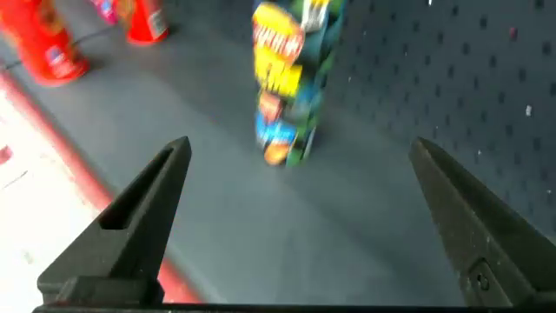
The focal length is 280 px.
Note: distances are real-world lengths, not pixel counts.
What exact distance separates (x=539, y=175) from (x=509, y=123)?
6.1cm

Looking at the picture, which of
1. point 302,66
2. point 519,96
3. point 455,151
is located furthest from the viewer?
point 455,151

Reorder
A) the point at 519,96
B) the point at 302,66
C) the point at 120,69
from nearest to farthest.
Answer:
the point at 302,66 → the point at 519,96 → the point at 120,69

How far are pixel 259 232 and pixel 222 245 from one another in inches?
1.44

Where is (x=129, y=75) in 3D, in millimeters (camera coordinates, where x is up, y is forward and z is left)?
(120, 406, 214)

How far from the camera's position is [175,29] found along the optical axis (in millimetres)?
479

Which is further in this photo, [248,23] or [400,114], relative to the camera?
[248,23]

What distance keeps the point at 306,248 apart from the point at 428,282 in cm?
11.6

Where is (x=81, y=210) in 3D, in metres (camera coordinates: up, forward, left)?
(-0.055, 0.305, 0.212)

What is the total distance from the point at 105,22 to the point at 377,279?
57.0cm

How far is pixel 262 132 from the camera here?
288mm

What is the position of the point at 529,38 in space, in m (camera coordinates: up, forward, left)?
(0.098, 0.232, -0.202)

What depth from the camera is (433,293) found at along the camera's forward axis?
0.260 metres

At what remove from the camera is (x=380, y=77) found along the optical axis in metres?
0.340

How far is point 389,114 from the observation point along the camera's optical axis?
358 mm

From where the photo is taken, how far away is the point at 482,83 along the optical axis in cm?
27.2

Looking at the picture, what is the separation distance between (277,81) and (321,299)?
188 millimetres

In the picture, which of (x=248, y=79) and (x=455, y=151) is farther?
(x=248, y=79)

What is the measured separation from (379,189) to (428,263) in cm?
8.6

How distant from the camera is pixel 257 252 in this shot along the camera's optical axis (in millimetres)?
269

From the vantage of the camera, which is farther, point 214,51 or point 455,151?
point 214,51

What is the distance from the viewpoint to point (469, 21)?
0.253 m

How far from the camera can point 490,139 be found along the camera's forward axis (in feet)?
0.964
